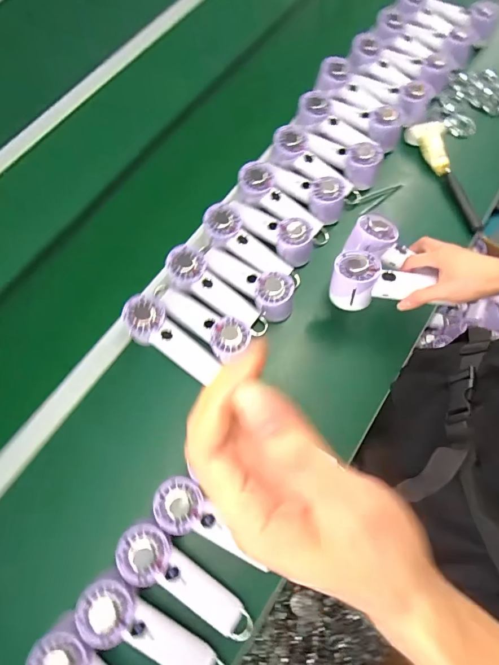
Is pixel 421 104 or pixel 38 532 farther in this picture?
pixel 421 104

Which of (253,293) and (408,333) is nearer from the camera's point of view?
(253,293)

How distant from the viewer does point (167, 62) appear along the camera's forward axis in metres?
1.11

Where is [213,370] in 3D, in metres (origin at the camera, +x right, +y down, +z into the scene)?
(-0.056, 0.060, 0.591)

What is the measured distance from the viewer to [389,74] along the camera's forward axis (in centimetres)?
84.6

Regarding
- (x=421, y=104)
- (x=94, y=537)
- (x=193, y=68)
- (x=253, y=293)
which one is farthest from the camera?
(x=193, y=68)

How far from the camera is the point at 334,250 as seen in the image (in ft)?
2.36

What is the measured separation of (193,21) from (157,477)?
48.85 inches

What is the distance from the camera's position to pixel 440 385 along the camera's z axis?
422mm

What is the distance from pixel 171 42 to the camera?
106.0 cm

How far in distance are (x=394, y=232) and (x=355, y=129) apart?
0.35 meters

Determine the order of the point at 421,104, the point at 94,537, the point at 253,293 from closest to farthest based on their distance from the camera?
1. the point at 253,293
2. the point at 94,537
3. the point at 421,104

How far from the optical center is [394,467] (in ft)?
1.44

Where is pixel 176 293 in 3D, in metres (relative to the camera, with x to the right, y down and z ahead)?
(-0.125, -0.067, 0.644)

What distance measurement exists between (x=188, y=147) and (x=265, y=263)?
3.626 feet

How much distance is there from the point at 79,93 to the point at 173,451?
0.97 m

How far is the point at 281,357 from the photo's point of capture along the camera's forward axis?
77.8 centimetres

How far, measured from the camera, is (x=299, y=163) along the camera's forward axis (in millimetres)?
741

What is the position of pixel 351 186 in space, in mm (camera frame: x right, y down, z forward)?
(198, -284, 730)

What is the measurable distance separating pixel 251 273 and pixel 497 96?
789 millimetres

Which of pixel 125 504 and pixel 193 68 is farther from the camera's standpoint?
pixel 193 68

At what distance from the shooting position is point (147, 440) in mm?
841

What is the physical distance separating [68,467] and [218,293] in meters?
0.48
